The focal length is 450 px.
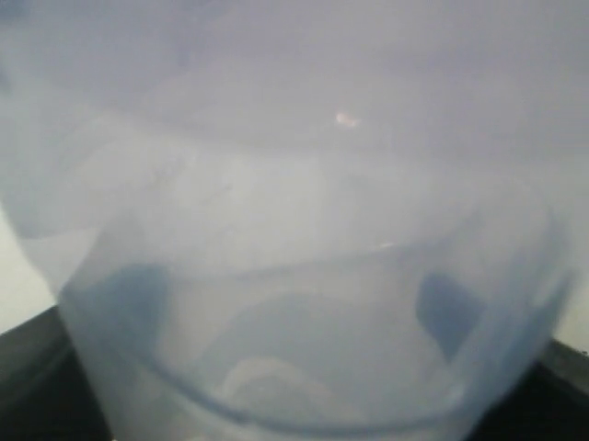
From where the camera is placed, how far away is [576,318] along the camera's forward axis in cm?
17.9

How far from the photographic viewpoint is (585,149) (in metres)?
0.254

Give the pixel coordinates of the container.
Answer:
(304, 303)
